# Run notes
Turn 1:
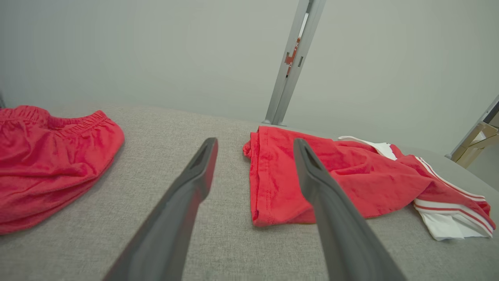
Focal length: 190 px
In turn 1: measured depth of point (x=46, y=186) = 16 centimetres
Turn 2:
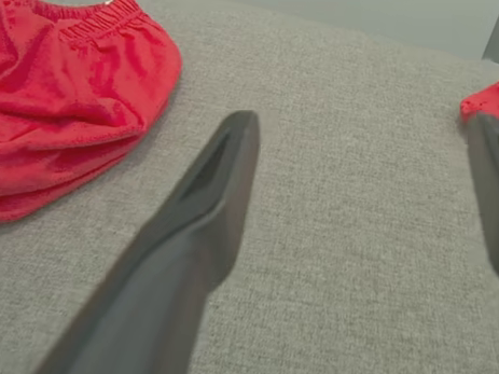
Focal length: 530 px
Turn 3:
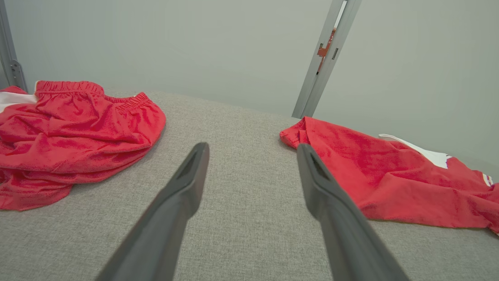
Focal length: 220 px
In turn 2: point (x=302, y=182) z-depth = 27 centimetres
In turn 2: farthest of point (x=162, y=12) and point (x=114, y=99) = Point (x=162, y=12)
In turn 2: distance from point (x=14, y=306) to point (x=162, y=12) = 26 centimetres
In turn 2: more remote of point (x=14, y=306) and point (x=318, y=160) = Point (x=318, y=160)
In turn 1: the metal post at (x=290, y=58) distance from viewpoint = 64 centimetres
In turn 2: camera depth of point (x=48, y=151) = 24 centimetres
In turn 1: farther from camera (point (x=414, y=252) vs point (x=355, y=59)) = Point (x=355, y=59)
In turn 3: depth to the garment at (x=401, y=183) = 28 centimetres
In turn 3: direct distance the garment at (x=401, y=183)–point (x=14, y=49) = 109 centimetres
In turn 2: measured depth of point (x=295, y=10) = 72 centimetres
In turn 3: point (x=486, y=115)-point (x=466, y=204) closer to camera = Point (x=466, y=204)
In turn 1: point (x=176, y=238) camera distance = 6 centimetres
